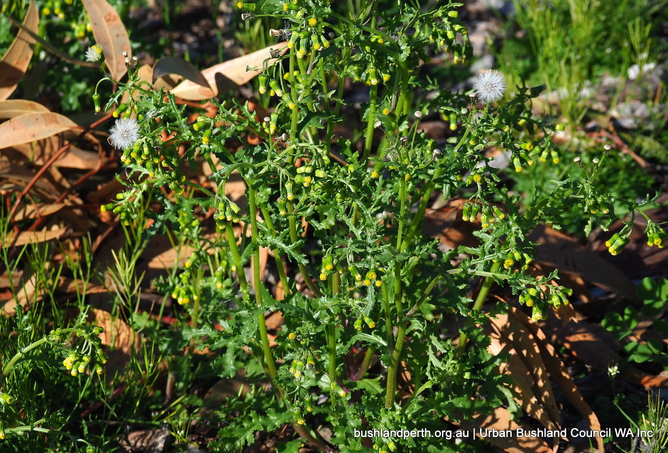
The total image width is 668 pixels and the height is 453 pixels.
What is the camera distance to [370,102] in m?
2.35

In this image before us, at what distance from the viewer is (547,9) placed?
468 cm

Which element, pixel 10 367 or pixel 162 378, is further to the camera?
pixel 162 378

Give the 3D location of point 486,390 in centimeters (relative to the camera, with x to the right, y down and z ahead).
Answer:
(63, 68, 251)

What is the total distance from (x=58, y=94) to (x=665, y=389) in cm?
442

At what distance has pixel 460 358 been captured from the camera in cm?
242

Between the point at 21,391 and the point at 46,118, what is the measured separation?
5.35ft

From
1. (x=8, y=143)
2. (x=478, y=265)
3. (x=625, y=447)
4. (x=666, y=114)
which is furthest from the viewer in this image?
(x=666, y=114)

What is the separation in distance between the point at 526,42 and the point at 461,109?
12.3ft

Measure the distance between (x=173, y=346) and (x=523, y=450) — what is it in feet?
5.19

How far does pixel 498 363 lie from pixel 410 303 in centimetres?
48

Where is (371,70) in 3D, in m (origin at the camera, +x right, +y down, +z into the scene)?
(0.13, -0.55, 2.13)

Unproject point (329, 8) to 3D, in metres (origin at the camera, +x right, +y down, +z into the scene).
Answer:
(-0.01, -0.69, 1.93)

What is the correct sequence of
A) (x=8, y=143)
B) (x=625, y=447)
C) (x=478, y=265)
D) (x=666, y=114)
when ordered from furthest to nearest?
(x=666, y=114), (x=8, y=143), (x=625, y=447), (x=478, y=265)

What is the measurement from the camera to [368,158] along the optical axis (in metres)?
2.13

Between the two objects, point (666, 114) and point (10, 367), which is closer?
point (10, 367)

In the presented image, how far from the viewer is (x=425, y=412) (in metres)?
2.45

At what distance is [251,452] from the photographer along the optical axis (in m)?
2.78

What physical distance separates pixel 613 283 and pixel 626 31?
8.94 feet

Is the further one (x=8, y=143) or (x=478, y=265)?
(x=8, y=143)

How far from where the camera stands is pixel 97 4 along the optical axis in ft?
11.4

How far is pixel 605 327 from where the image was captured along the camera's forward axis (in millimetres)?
3131

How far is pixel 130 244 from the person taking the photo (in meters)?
3.08
